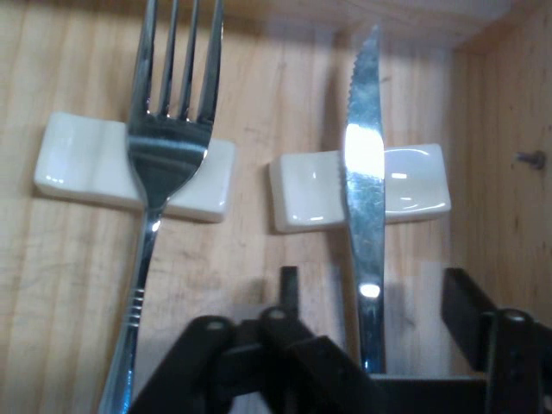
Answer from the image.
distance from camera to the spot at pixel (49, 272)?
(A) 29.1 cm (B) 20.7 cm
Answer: (B) 20.7 cm
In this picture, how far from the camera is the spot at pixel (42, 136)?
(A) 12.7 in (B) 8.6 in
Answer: (B) 8.6 in
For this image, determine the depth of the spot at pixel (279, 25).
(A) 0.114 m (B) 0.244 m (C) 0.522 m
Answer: (B) 0.244 m
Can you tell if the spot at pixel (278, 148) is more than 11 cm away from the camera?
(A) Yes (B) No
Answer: (A) Yes
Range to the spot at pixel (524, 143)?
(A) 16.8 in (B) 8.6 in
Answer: (B) 8.6 in
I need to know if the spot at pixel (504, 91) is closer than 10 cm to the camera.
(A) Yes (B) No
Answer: (B) No
